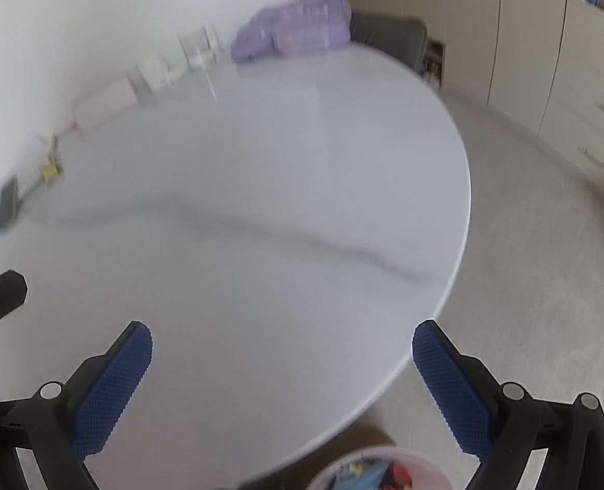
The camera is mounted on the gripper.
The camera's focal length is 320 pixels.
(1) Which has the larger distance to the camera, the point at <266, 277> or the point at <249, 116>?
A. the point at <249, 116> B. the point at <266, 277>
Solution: A. the point at <249, 116>
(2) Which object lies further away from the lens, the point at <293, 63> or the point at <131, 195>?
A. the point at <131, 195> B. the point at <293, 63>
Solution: B. the point at <293, 63>
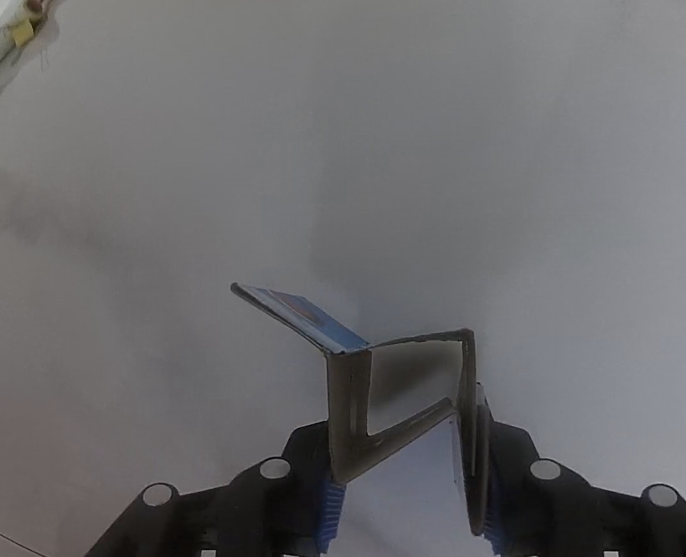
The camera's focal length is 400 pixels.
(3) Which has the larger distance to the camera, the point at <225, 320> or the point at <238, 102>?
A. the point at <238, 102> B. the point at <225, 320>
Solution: A. the point at <238, 102>
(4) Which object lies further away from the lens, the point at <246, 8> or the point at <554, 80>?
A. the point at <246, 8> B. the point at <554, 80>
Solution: A. the point at <246, 8>
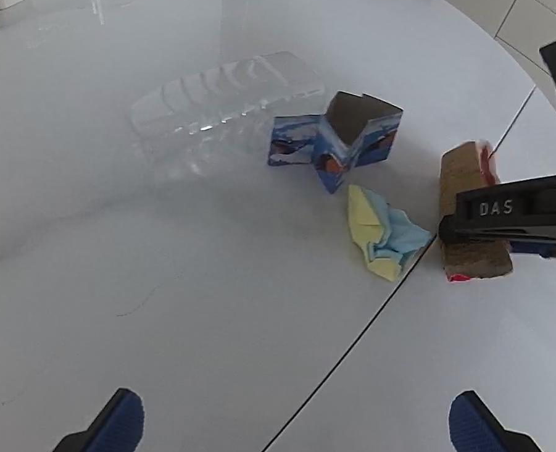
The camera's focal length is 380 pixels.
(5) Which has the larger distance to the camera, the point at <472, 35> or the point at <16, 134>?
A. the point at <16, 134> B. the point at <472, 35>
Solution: B. the point at <472, 35>
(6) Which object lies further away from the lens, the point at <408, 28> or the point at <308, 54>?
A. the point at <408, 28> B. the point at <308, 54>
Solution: A. the point at <408, 28>
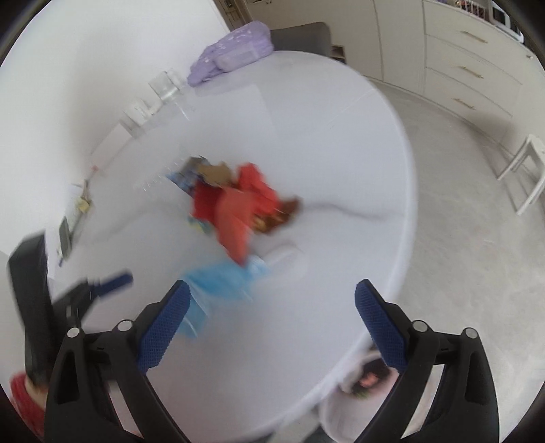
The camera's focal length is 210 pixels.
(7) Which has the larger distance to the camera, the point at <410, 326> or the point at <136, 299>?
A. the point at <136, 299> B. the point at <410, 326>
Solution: A. the point at <136, 299>
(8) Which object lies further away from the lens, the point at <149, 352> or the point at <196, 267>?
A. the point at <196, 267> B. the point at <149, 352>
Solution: A. the point at <196, 267>
